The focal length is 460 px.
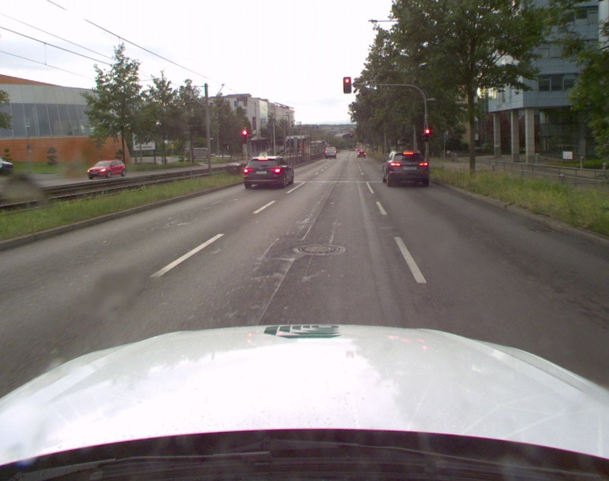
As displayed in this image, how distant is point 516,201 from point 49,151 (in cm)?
5708

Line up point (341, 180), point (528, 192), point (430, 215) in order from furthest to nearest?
point (341, 180), point (528, 192), point (430, 215)

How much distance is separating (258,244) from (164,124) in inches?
2284

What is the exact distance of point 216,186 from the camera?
19374 millimetres

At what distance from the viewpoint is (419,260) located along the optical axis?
682cm

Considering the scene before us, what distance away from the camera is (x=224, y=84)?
35932 millimetres

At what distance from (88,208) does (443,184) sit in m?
14.7

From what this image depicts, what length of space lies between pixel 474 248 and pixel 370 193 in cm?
992

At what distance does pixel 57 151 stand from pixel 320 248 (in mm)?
64271

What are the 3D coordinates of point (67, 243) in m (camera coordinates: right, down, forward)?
(-4.08, 0.02, 7.92)

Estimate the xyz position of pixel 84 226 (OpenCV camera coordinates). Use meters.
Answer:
(-4.63, -0.31, 9.63)

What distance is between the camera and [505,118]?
228 ft

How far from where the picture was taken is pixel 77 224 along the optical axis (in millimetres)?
9387

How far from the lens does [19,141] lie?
57526 mm

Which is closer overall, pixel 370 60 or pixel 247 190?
pixel 247 190

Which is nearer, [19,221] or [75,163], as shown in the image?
[19,221]

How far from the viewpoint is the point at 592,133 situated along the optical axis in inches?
282

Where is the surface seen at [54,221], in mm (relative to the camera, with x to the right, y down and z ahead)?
(-5217, -415, 9512)

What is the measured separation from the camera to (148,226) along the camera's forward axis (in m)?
9.61

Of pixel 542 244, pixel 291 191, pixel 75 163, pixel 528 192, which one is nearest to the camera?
pixel 542 244

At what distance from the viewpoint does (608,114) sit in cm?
713

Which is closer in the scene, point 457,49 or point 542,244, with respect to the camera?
point 542,244

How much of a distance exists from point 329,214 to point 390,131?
152 ft
